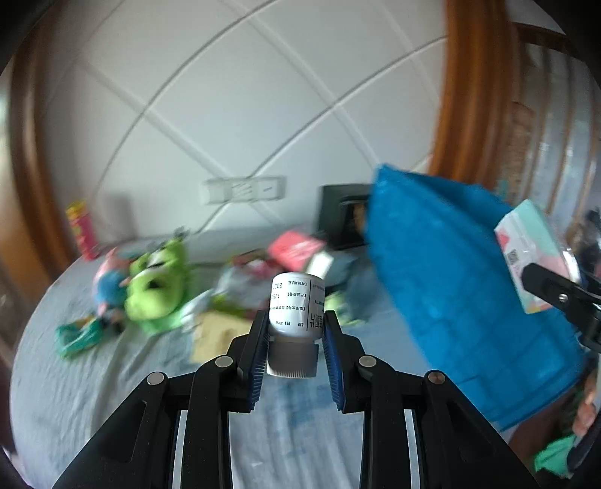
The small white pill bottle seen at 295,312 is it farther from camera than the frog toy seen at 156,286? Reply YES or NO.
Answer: NO
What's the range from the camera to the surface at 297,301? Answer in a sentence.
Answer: I'd estimate 4.2 inches.
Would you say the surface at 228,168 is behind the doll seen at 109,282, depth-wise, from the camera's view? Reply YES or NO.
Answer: YES
